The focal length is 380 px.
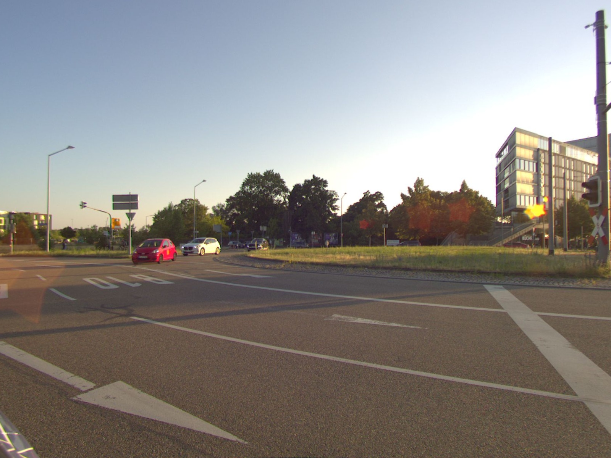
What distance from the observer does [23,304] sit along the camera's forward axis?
839 centimetres

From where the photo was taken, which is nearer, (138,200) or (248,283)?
(248,283)

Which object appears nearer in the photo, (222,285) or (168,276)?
(222,285)

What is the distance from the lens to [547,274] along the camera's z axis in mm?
12495

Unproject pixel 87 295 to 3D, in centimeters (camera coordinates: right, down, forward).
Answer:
(-549, 164, 947)

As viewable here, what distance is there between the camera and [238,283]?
11948 millimetres

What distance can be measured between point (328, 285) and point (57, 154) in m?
36.6

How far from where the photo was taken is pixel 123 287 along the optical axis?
1127 cm

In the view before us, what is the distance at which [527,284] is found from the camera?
10917 mm

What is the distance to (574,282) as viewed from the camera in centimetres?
1096

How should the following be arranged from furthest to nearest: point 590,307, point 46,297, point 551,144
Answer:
1. point 551,144
2. point 46,297
3. point 590,307

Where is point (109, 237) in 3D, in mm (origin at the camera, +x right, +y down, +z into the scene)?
(-26937, 1093, 51640)

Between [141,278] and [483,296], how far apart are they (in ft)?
37.1

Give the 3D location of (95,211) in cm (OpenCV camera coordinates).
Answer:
(-2694, -219, 4814)

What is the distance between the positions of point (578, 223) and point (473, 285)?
83112 mm

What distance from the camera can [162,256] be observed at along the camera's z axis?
2225 centimetres

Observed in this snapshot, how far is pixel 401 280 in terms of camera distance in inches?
487

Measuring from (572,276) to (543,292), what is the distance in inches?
142

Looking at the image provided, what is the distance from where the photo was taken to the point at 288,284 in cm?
1158

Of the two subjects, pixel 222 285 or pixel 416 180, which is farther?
pixel 416 180

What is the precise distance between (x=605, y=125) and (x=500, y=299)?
27.6 ft

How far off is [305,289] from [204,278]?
4.86 meters

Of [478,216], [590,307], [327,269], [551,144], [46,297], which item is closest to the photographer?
[590,307]
